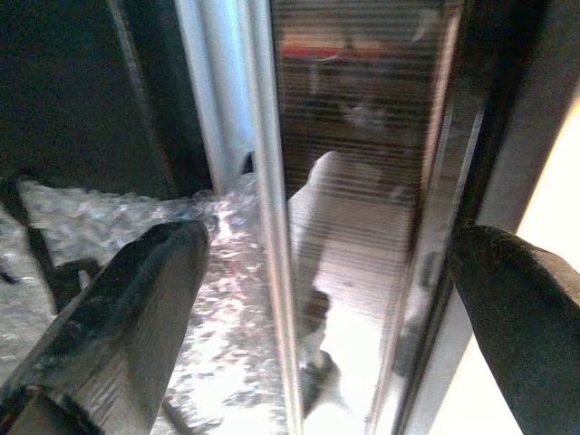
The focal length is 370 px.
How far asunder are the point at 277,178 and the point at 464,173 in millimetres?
50

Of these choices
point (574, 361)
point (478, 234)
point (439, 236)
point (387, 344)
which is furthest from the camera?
point (387, 344)

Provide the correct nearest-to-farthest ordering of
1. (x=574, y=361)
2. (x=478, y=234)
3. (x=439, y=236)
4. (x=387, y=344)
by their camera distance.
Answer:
(x=574, y=361) < (x=478, y=234) < (x=439, y=236) < (x=387, y=344)

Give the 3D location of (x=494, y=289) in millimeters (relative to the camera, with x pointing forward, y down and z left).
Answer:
(77, 16, -43)

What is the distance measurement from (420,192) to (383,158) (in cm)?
1.4

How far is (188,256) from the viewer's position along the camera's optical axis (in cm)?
8.3

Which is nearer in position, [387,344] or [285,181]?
[285,181]

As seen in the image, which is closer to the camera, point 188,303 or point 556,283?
point 556,283

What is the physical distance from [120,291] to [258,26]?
6.5 cm

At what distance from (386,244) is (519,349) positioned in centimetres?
5.0

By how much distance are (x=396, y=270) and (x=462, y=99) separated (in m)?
0.06

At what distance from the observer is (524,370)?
6.8 cm

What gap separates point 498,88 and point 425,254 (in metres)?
0.05

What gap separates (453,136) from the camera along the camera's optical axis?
0.290 feet

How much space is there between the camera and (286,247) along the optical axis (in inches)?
4.81

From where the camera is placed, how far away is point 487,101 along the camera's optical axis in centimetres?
8.1

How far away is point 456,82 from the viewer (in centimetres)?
8.1

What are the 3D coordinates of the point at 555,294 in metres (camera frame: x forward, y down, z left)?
(0.062, 0.013, -0.045)

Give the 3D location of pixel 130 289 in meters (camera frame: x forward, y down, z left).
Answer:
(0.061, 0.013, 0.027)

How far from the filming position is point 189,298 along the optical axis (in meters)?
0.09

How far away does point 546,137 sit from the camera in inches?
3.27

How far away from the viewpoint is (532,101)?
78 millimetres

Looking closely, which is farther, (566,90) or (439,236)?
(439,236)
